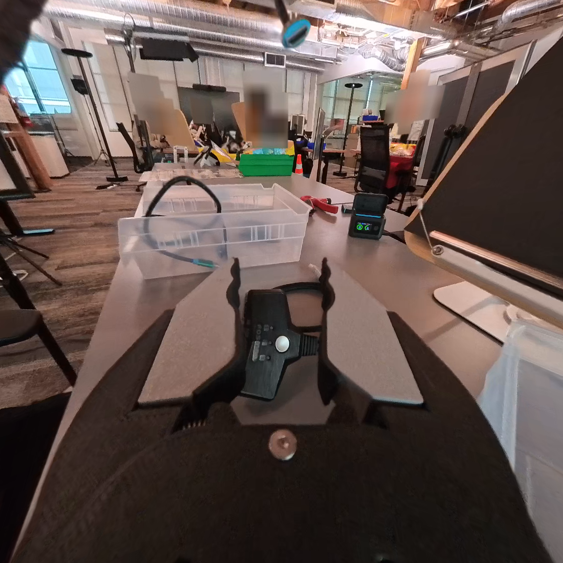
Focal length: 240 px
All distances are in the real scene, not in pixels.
Tell me the distance between the spot at pixel (562, 101) and the spot at pixel (520, 451). No need to be exact. Tell me briefly. Somewhere around 34cm.
Tell me the distance between the spot at pixel (393, 159) and the spot at pixel (25, 389). No need to be exact. Tell me briefly. Somewhere around 316cm.
Tell me the distance between the spot at pixel (330, 385) and the spot at pixel (108, 184). No need to be exact. Tell me briefly. Somewhere around 570cm.
What is the depth value of the spot at pixel (25, 389)? No need to be exact. Answer in a sentence. Its depth is about 100cm.
what depth is the spot at pixel (562, 101) at
No need to be exact. Tell me briefly. Around 25cm.
Camera distance of the spot at pixel (330, 385)? No need to be exact. Tell me briefly. Close to 7cm.
Is it the spot at pixel (393, 159) or the spot at pixel (108, 184) that's closer to the camera? Answer in a sentence. The spot at pixel (393, 159) is in front.
Looking at this photo, what's the depth of the spot at pixel (520, 451)? No need to be exact. Answer in a sentence. The depth is 19cm.
